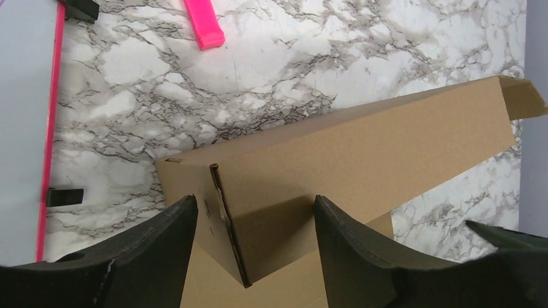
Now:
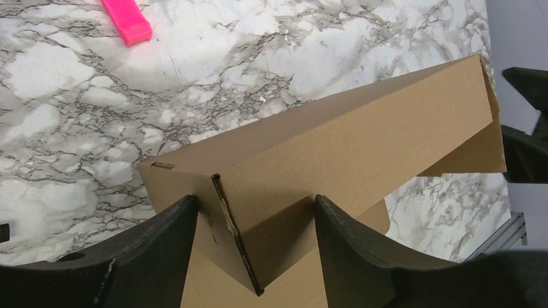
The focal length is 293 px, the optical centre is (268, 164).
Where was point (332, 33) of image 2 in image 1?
[377, 62]
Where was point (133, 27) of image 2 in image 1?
[210, 35]
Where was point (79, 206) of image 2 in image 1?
[137, 183]
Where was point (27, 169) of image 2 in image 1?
[103, 144]
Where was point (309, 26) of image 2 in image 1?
[357, 53]
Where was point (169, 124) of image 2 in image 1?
[223, 124]
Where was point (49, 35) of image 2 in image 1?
[140, 32]
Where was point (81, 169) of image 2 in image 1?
[145, 151]
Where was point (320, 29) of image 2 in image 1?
[367, 57]
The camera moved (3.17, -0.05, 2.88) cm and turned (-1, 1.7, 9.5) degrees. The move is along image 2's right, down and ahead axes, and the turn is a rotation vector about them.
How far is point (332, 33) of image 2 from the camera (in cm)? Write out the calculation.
Same point in image 1: (377, 62)
Lens distortion: small
Corrected for the turn = (377, 62) rotated by (1, -1.7, -9.5) degrees = (349, 41)
Shift in x = 349 - 332 = 17 px
Pixels from centre = 349 - 268 = 81 px
Depth = (focal length * move right - pixels from centre * move ahead) / shift = (293 * 3.17 - 81 * 2.88) / 17 = (928.81 - 233.28) / 17 = 695.53 / 17 = 40.9 cm
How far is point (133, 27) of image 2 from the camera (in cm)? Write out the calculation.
Same point in image 1: (210, 35)
Lens distortion: small
Corrected for the turn = (210, 35) rotated by (1, -1.7, -9.5) degrees = (179, 40)
Shift in x = 179 - 133 = 46 px
Pixels from centre = 179 - 268 = -89 px
Depth = (focal length * move right - pixels from centre * move ahead) / shift = (293 * 3.17 - (-89) * 2.88) / 46 = (928.81 - (-256.32)) / 46 = 1185.13 / 46 = 25.8 cm
